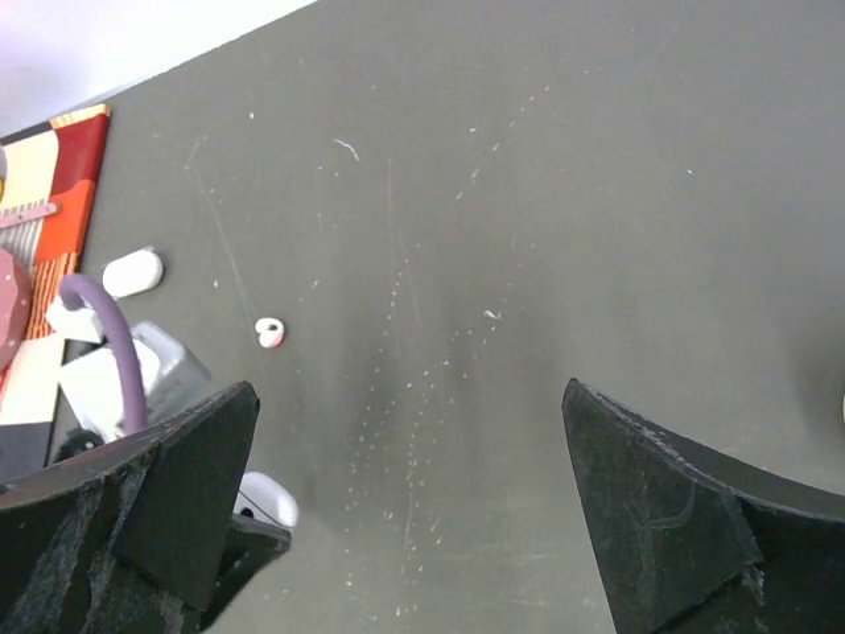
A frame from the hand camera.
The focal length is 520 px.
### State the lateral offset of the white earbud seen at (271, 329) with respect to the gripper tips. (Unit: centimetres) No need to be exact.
left by 13 centimetres

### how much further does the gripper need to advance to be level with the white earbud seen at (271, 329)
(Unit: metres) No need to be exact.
about 0.20 metres

